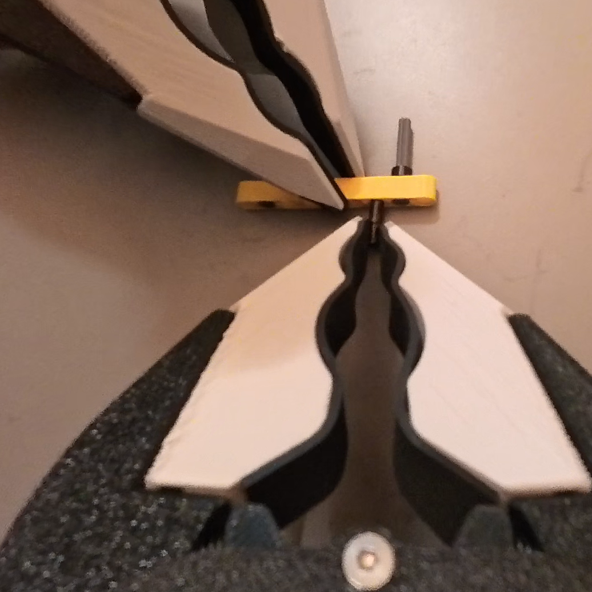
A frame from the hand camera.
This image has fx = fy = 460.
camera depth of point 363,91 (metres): 0.165
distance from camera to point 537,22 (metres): 0.144
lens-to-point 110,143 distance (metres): 0.203
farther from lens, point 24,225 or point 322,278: point 24,225
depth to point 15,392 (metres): 0.197
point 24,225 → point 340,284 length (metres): 0.163
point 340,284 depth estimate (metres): 0.102
